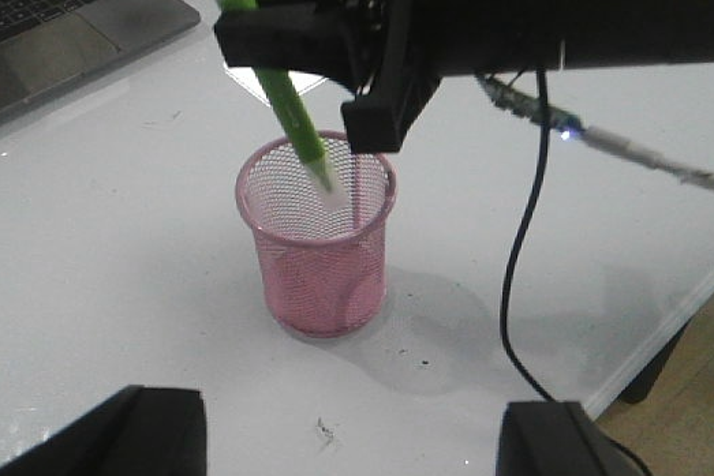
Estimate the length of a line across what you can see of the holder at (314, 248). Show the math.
Physical size: about 7.4 cm
Edges: (253, 234), (385, 234)
Apparent size = 385 - 253 = 132 px
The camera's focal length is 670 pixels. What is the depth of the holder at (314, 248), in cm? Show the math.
Depth = focal length * physical size / apparent size = 670 * 7.4 / 132 = 37.6 cm
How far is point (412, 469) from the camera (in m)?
0.377
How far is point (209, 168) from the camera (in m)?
0.520
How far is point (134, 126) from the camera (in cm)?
55.0
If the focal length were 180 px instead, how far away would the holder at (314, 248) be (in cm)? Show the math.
Depth = focal length * physical size / apparent size = 180 * 7.4 / 132 = 10.1 cm
